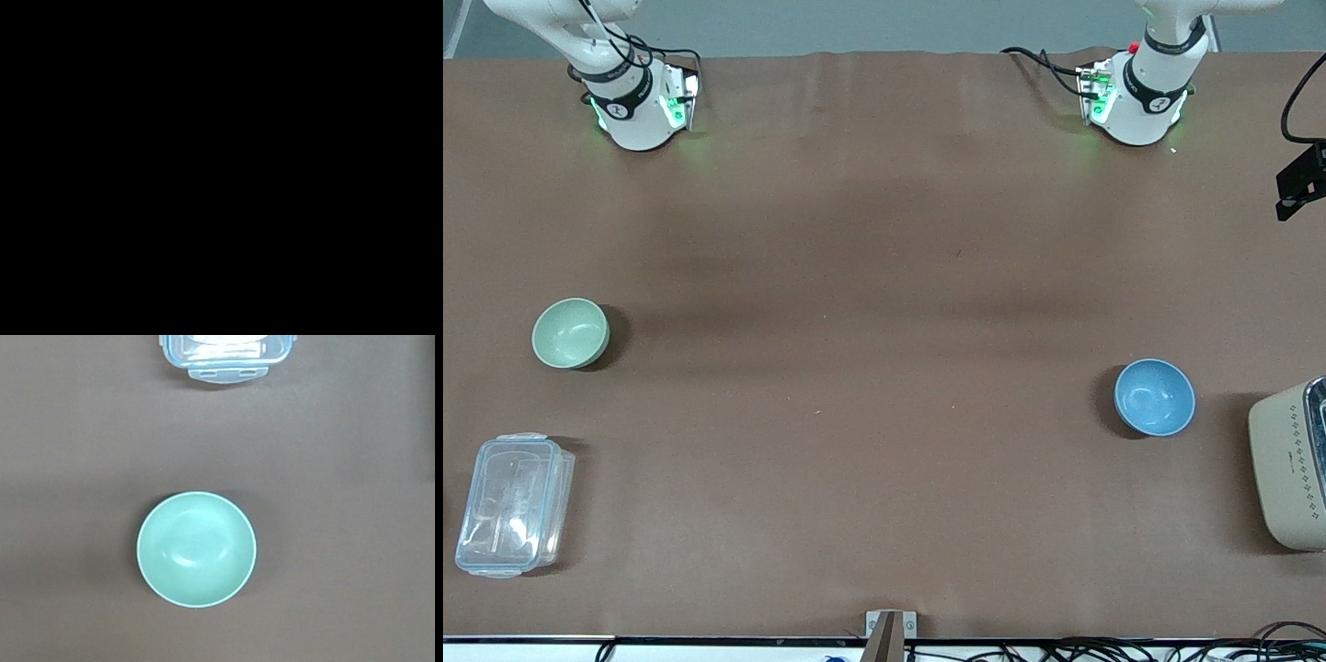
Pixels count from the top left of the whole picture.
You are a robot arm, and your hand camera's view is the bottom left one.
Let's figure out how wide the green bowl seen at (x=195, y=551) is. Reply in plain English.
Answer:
Around 139 millimeters across.
